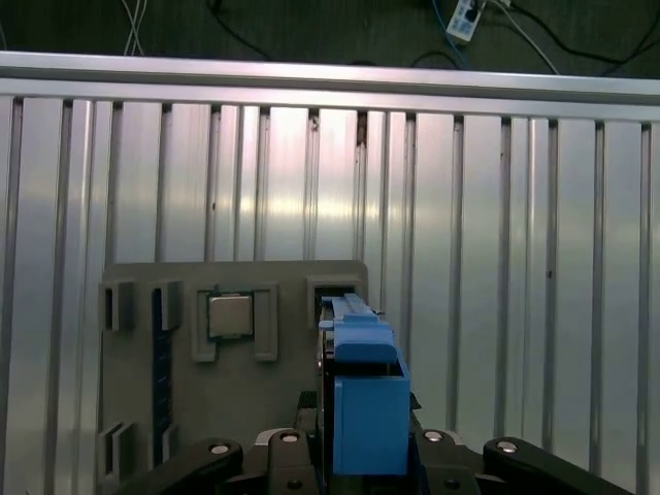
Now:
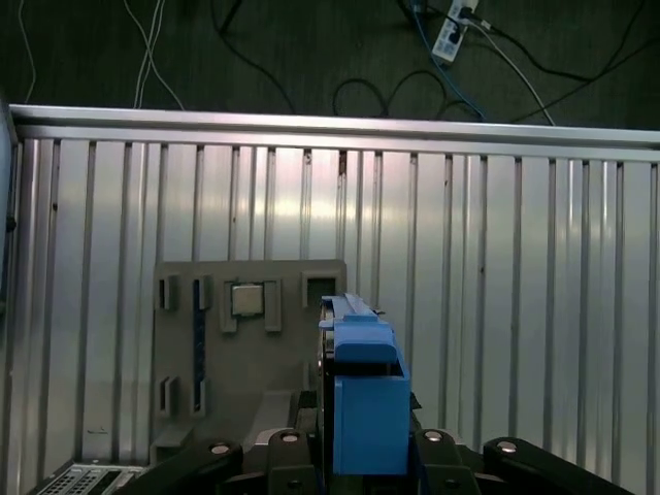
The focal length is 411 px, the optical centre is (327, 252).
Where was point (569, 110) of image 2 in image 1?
hidden
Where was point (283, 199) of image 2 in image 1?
[279, 179]
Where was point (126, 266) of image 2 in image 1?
[64, 270]
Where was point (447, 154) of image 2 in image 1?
[503, 117]
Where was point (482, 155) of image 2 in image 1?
[551, 118]
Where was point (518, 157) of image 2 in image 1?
[599, 121]
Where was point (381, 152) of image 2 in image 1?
[413, 113]
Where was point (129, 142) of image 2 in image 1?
[69, 100]
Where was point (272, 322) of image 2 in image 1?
[265, 347]
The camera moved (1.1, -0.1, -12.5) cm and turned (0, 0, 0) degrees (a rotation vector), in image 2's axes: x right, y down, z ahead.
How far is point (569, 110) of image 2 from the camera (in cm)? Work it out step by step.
Same point in image 1: hidden, so can't triangulate
Depth by eye ≈ 133.3 cm
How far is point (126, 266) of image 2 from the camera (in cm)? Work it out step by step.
Same point in image 1: (64, 270)
Lens distortion: small
With the camera's turn undone = (64, 270) rotated by (0, 0, 0) degrees = (64, 270)
Parallax in x = 64 - 126 = -62 px
Pixels from centre = 64 - 327 = -263 px
Depth = (focal length · move right - pixels from centre · move ahead) / parallax = (411 · 1.1 - (-263) · (-12.5)) / (-62) = (452.1 - 3287.5) / (-62) = -2835.4 / (-62) = 45.7 cm
